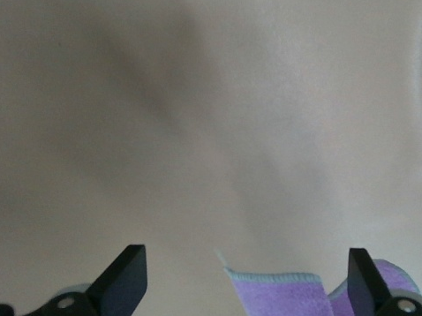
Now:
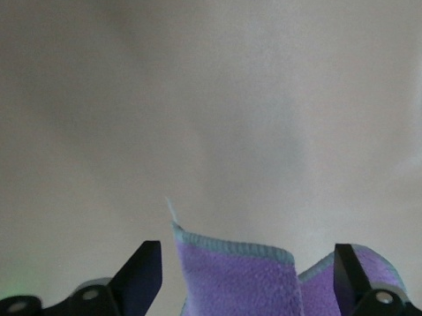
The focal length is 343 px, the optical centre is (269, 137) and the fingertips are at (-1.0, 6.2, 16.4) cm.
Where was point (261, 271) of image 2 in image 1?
[297, 291]
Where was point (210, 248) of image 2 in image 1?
[260, 281]
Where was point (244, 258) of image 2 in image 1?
[285, 284]
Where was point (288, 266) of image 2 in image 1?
[316, 284]
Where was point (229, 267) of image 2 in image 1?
[275, 292]
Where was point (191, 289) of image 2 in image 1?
[252, 314]
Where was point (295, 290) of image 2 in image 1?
[324, 301]
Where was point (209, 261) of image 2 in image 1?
[261, 291]
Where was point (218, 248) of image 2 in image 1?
[266, 280]
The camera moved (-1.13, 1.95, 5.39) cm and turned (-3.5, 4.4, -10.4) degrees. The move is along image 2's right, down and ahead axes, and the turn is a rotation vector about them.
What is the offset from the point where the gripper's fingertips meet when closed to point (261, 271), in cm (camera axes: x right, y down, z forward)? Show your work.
Match in image 1: (297, 291)
Lens distortion: small
Corrected for the turn = (297, 291) rotated by (3.5, -4.4, 10.4) degrees = (245, 267)
Shift in x = 245 - 261 = -16 px
Pixels from centre = 245 - 269 = -24 px
Depth = (focal length · move right - pixels from centre · move ahead) / shift = (343 · (-1.13) - (-24) · 5.39) / (-16) = (-387.59 - (-129.36)) / (-16) = -258.23 / (-16) = 16.1 cm
Right of the camera = (x - centre x) · depth / focal length = (261 - 269) · 16.1 / 343 = -0.4 cm
Down from the camera = (y - centre y) · depth / focal length = (271 - 137) · 16.1 / 343 = 6.3 cm
From the fingertips = (right, down, depth) - fingertips = (-0.4, 6.3, 16.1) - (-1.0, 6.2, 16.4) = (0.6, 0.1, -0.3) cm
Would closing now pinch that exact spot? yes
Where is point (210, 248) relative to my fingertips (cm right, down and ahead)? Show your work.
Match in image 1: (260, 281)
Lens distortion: small
Corrected for the turn = (260, 281) rotated by (3.5, -4.4, 10.4) degrees = (211, 252)
Shift in y = 252 - 248 = 4 px, too small to triangulate
Depth by eye ≈ 16.1 cm
Right of the camera = (x - centre x) · depth / focal length = (210 - 269) · 16.1 / 343 = -2.8 cm
Down from the camera = (y - centre y) · depth / focal length = (248 - 137) · 16.1 / 343 = 5.2 cm
From the fingertips = (right, down, depth) - fingertips = (-2.8, 5.2, 16.1) - (-1.0, 6.2, 16.4) = (-1.8, -1.0, -0.3) cm
Would closing now pinch that exact spot? maybe
